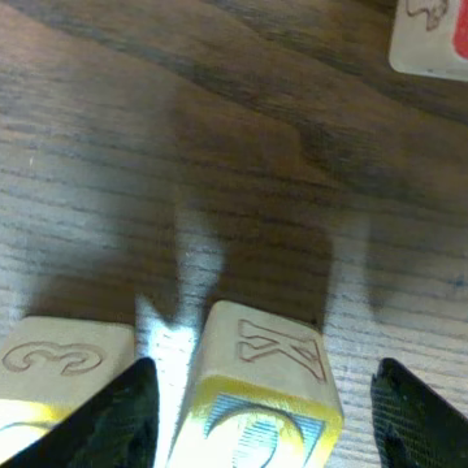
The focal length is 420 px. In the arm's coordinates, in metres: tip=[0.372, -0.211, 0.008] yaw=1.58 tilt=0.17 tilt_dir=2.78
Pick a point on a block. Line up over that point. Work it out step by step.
Block: pixel (263, 410)
Going straight down, the gripper lands at: (257, 383)
Offset right in the image ≈ 0.000 m
Offset up in the image ≈ 0.003 m
Image right, in the arm's axes = (cos(yaw), sin(yaw)) = (cos(1.58), sin(1.58)) = (-0.009, 1.000)
Image up, in the arm's axes = (-sin(yaw), cos(yaw)) = (-1.000, -0.009)
Move = offset right · image right + offset up · image up = 0.000 · (-0.009, 1.000) + 0.003 · (-1.000, -0.009) = (-0.003, 0.000) m
Goal = tip + move = (0.372, -0.211) + (-0.003, 0.000) = (0.369, -0.211) m
Distance to move = √((-0.003)² + 0.000²) = 0.003 m
Lined up before moving (within 0.02 m)? 0.003 < 0.02, so yes
